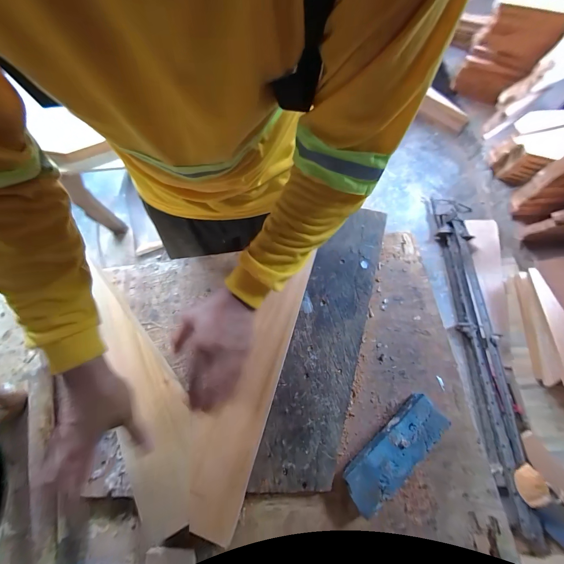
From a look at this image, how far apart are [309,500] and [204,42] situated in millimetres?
513

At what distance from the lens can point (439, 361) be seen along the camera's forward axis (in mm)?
417

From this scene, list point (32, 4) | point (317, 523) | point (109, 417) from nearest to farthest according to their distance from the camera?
point (32, 4)
point (109, 417)
point (317, 523)

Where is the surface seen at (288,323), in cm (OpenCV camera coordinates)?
(1.0, 6.7, 42.6)

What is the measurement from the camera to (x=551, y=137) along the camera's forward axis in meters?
1.02

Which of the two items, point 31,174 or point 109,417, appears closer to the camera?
point 31,174

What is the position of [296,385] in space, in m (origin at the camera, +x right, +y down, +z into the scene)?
(0.023, 0.160, 0.404)

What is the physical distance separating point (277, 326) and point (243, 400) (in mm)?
119

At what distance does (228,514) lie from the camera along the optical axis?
1.119ft

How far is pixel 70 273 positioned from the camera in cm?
29.8

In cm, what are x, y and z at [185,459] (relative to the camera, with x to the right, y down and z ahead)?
(-13.4, 24.8, 36.5)

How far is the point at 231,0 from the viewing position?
15.4 centimetres

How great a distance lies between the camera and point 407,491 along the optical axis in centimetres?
36.4

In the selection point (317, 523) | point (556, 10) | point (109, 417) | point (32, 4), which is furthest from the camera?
point (556, 10)

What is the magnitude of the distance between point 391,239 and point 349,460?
0.38 m

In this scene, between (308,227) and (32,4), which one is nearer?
(32,4)

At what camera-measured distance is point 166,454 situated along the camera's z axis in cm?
36.7

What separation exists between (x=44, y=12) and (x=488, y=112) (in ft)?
5.75

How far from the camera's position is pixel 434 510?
1.162ft

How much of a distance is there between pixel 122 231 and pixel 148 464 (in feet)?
4.37

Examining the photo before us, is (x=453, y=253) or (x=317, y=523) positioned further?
(x=453, y=253)

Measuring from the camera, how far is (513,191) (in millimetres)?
1221

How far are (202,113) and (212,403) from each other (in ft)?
1.08
